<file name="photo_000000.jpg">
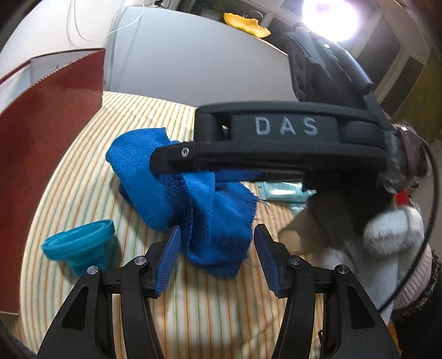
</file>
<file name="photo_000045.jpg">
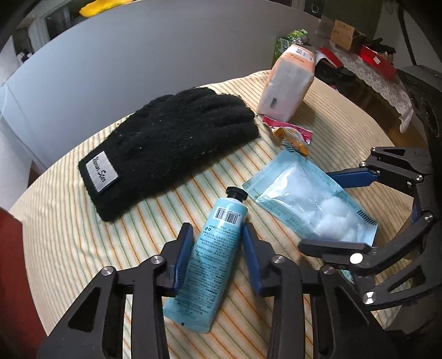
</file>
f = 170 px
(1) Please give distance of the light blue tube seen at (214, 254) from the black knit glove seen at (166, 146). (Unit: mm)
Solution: 116
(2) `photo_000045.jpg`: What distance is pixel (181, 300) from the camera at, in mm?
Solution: 99
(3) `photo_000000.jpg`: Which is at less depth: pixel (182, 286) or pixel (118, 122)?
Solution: pixel (182, 286)
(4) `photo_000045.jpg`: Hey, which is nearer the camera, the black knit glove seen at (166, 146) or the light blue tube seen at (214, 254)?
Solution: light blue tube
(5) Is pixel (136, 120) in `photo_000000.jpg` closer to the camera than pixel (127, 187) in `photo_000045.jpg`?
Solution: Nope
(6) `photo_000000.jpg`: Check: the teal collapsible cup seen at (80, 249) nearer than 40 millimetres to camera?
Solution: Nope
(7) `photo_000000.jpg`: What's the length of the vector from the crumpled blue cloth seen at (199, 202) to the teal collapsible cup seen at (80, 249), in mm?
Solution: 91
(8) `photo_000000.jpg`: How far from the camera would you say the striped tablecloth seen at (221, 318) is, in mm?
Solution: 113
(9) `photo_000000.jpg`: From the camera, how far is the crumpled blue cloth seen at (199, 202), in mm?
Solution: 129
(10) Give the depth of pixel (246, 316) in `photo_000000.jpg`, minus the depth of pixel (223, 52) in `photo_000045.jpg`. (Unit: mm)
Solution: -399
